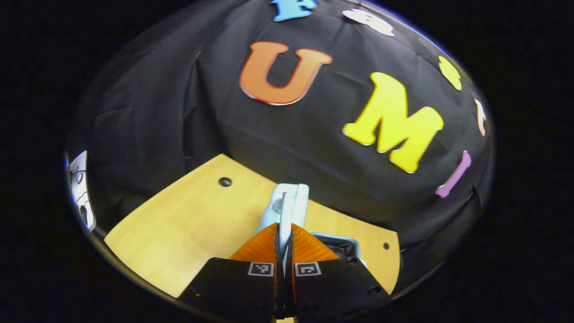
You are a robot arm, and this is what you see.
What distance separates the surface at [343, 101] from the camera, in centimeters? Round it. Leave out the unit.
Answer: 38
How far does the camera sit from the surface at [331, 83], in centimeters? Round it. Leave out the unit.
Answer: 36
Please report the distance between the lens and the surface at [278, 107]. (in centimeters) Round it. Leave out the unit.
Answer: 46
